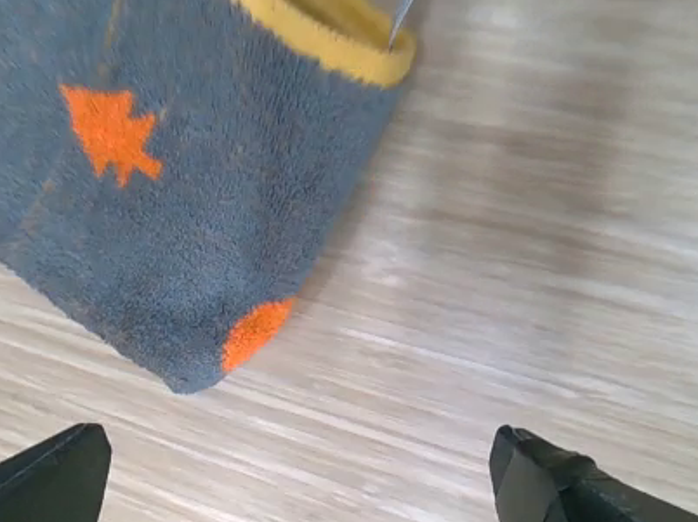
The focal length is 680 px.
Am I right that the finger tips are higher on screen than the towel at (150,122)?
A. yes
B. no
B
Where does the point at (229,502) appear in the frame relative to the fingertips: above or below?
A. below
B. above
A
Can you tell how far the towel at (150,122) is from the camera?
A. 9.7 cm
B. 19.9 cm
B
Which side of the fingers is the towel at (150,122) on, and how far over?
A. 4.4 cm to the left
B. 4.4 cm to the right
A
